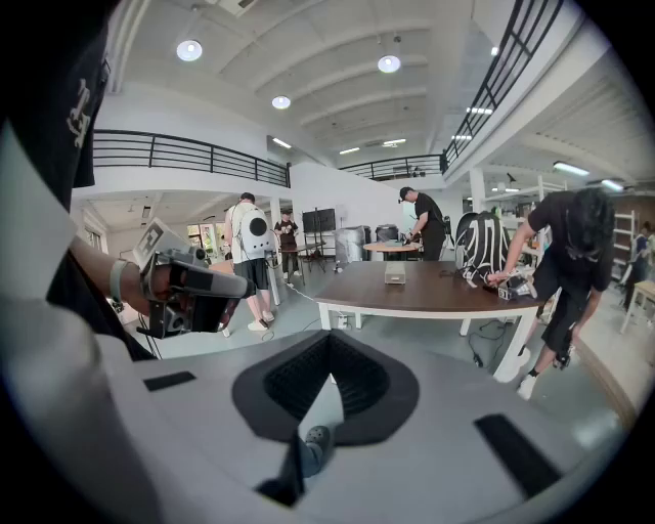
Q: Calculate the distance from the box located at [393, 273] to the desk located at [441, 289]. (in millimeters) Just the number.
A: 281
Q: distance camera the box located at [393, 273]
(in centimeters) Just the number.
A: 86.2
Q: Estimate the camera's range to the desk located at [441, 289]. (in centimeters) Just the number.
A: 70.8
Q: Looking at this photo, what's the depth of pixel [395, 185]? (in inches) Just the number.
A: 210.8
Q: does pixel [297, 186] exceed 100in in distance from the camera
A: Yep.
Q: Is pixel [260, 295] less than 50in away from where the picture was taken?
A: Nope.
